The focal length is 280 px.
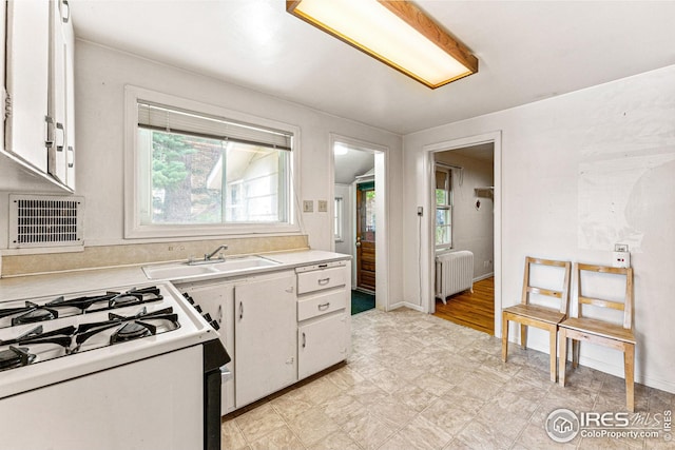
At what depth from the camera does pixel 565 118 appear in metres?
2.48

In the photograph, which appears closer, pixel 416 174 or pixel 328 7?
pixel 328 7

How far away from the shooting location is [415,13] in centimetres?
144

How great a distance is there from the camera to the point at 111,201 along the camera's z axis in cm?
185

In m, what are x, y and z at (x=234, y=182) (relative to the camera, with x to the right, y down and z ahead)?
(-0.90, -0.37, 2.49)

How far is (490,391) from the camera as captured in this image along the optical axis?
6.65 ft

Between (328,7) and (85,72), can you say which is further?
(85,72)

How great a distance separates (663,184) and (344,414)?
279cm

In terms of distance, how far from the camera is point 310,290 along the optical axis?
6.95 ft

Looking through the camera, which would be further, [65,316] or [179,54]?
[179,54]

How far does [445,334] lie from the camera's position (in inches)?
117

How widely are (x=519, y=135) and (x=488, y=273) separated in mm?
3602

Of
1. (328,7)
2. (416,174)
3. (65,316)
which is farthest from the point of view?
(416,174)

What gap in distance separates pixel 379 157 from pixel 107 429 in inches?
137

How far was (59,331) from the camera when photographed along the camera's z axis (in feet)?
2.80

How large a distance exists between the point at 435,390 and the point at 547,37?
7.94 feet

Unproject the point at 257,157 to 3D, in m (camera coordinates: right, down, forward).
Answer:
(-0.75, -0.63, 2.66)

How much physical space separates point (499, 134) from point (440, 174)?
1736 millimetres

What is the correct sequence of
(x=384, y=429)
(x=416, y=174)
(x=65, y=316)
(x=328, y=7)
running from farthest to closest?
(x=416, y=174) → (x=384, y=429) → (x=328, y=7) → (x=65, y=316)

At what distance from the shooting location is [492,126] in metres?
2.96

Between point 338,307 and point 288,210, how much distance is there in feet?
3.44

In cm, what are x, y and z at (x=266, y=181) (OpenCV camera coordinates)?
(-69, -42, 273)

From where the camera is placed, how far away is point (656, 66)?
6.68 feet
